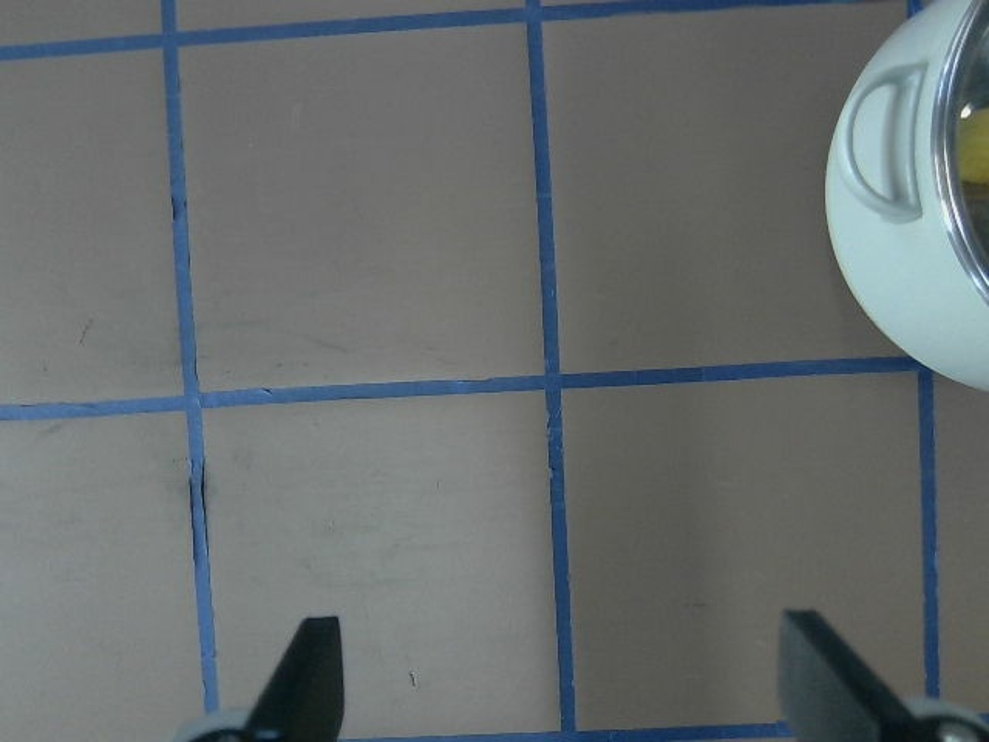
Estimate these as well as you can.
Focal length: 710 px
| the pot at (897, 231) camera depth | 0.36 m |
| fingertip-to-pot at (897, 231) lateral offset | 0.19 m to the right |
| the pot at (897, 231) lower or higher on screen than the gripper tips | Higher |
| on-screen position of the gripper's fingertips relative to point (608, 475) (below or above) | Below |
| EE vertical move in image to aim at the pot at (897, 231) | Up |
